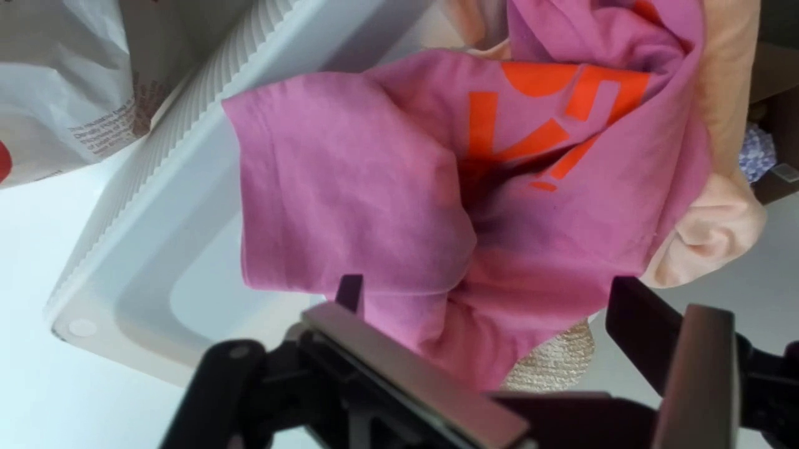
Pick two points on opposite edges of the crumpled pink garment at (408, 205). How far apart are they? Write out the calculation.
Actual span: about 20.0 cm
Opposite edges: (243, 225), (708, 170)
Span in pixels = sqrt((708 - 243)^2 + (225 - 170)^2) = 468 px
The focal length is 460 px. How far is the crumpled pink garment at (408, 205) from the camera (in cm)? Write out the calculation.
Depth = focal length * actual span / span in pixels = 460 * 20.0 / 468 = 19.7 cm
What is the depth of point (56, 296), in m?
0.244
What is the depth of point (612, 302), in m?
0.160
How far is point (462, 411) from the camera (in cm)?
7.9
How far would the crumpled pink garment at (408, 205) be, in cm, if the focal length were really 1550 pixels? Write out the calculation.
Depth = focal length * actual span / span in pixels = 1550 * 20.0 / 468 = 66.2 cm
